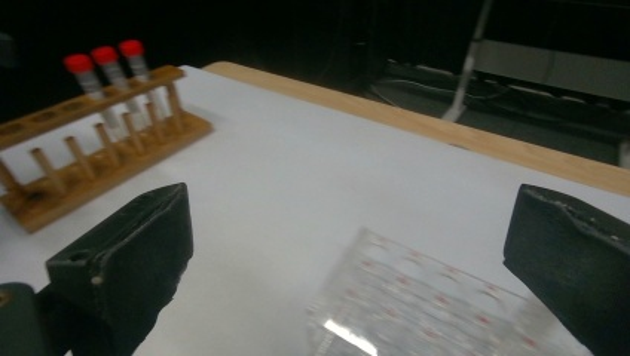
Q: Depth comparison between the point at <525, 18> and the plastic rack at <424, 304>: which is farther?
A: The point at <525, 18>.
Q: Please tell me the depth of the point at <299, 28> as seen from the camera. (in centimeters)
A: 154.9 centimeters.
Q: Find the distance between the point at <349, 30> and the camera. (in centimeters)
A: 155.3 centimeters.
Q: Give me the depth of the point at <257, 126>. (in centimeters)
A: 47.9 centimeters.
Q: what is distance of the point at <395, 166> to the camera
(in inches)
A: 15.8 inches.
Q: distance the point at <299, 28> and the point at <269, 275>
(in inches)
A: 58.9 inches.
